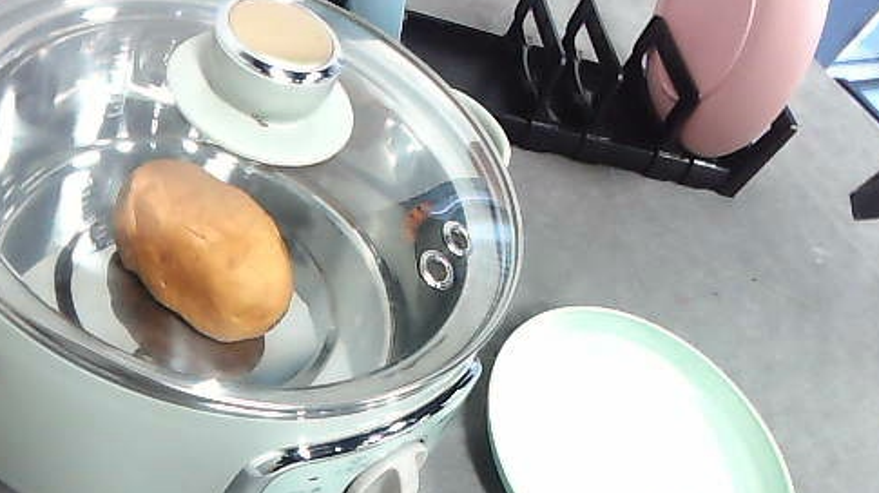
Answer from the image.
Q: Turned upside down by a half turn, would the image show the potato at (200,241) in its right half?
A: yes
Q: Suppose the planner mirrors the frame horizontally. Which side, right or left, holds the potato?
A: right
